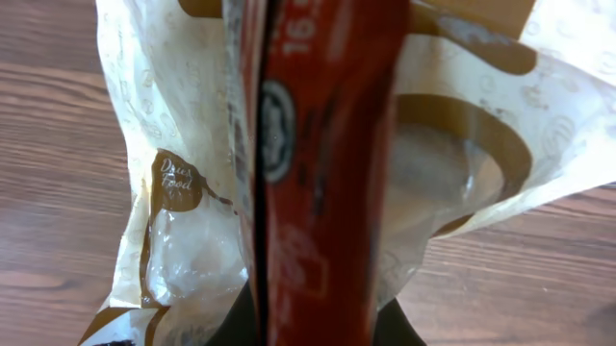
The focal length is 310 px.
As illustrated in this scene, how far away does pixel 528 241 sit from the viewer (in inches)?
8.69

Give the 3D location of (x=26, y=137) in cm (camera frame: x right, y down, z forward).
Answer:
(-19.3, -2.5, 21.2)

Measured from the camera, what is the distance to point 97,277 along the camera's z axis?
245 millimetres

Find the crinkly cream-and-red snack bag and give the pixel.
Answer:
(318, 192)

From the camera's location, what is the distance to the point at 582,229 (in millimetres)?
216

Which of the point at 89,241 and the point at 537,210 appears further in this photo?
the point at 89,241

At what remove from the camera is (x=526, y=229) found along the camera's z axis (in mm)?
218

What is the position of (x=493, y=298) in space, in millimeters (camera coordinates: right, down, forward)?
(141, 95, 236)

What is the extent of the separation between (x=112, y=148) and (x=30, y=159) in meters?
0.061

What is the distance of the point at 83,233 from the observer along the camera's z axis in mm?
233

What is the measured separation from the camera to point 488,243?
22.2 centimetres

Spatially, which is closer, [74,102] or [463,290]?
[74,102]

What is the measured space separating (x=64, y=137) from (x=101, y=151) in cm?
2.6

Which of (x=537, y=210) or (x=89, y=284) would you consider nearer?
(x=537, y=210)

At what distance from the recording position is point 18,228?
23.4 cm

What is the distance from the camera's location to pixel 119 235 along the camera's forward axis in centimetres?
23.3

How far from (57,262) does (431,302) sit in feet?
0.962

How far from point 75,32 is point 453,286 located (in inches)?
12.18
